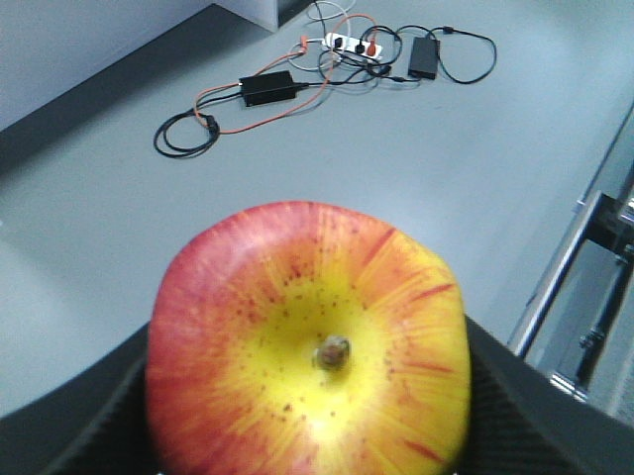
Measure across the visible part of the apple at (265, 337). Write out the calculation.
True size ≈ 5.7 cm
Edges: (149, 337), (466, 337)
Size in pixels = 466 - 149 = 317 px
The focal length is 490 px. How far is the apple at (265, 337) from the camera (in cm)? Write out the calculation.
Distance = focal length · true size / size in pixels = 490 · 5.7 / 317 = 8.8 cm
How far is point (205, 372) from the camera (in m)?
0.082
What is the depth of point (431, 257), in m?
0.099
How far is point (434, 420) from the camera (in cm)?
8.1
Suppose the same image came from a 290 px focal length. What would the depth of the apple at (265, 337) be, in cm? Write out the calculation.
Distance = focal length · true size / size in pixels = 290 · 5.7 / 317 = 5.2 cm
